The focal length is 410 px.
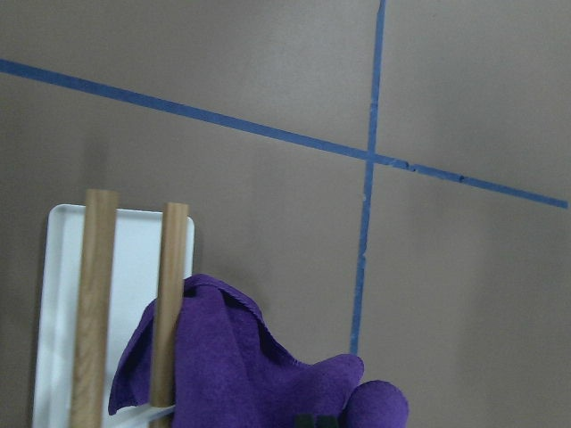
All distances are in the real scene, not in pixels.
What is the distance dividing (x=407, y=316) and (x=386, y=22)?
12.65 inches

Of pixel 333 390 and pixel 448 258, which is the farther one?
pixel 448 258

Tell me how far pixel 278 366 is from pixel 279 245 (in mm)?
185

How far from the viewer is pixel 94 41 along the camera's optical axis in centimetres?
33.6

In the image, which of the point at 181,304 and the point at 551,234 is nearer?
the point at 181,304

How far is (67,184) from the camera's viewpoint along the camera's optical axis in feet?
1.06

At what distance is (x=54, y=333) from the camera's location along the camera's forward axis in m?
0.31

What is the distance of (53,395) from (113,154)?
190mm

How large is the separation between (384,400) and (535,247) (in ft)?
1.53

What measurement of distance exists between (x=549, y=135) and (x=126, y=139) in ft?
1.75

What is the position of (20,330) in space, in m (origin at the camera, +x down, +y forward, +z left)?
(0.084, 0.305, 0.196)

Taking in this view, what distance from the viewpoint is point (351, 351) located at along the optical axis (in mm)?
415

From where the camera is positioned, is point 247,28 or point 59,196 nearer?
point 59,196

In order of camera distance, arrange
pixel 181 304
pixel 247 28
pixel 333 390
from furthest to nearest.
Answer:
1. pixel 247 28
2. pixel 181 304
3. pixel 333 390

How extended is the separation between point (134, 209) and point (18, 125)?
0.10m

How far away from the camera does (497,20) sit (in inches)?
20.80

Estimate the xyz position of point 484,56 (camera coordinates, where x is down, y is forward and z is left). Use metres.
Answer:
(-0.199, 0.515, -0.247)

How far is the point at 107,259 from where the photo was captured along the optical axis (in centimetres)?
20.9

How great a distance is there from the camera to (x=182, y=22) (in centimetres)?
36.5

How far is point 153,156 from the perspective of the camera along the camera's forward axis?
13.76 inches

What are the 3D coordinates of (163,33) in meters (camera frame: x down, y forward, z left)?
(-0.158, 0.358, 0.106)

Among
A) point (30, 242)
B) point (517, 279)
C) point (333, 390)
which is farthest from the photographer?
point (517, 279)

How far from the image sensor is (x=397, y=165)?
1.481 ft
